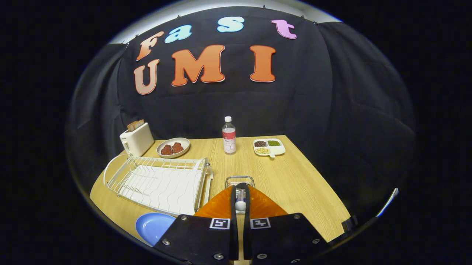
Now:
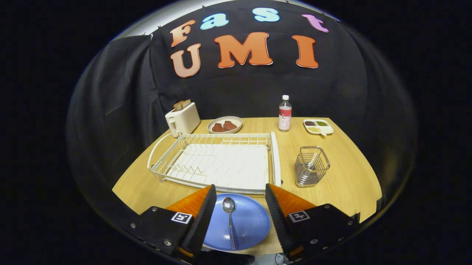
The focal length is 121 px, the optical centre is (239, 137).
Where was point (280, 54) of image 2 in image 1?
[233, 69]
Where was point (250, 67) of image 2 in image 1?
[203, 84]
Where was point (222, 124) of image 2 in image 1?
[171, 146]
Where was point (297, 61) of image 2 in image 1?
[251, 75]
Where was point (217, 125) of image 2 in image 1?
[166, 147]
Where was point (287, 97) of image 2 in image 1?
[229, 118]
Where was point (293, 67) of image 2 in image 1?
[247, 82]
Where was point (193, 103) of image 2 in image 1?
[146, 124]
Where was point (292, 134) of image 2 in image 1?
[238, 156]
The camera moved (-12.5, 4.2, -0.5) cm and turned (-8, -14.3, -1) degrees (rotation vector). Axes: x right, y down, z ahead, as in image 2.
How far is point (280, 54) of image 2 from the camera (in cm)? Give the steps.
Match in image 1: (233, 69)
Lens distortion: too large to triangulate
Depth by eye ≈ 51.4 cm
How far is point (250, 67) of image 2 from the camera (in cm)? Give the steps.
Match in image 1: (203, 84)
Lens distortion: too large to triangulate
Depth by eye ≈ 60.8 cm
